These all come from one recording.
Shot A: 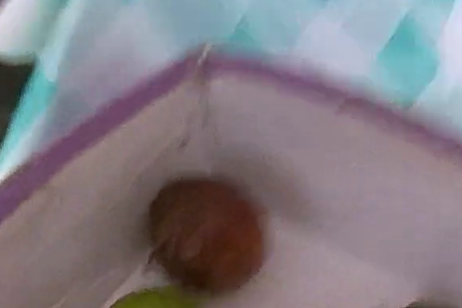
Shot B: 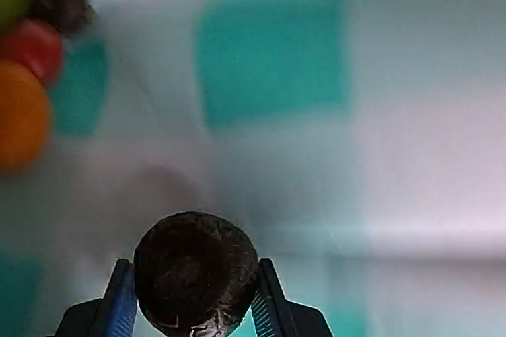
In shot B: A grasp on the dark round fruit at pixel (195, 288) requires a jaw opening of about 4 cm.
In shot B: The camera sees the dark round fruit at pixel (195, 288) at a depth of 10 cm.
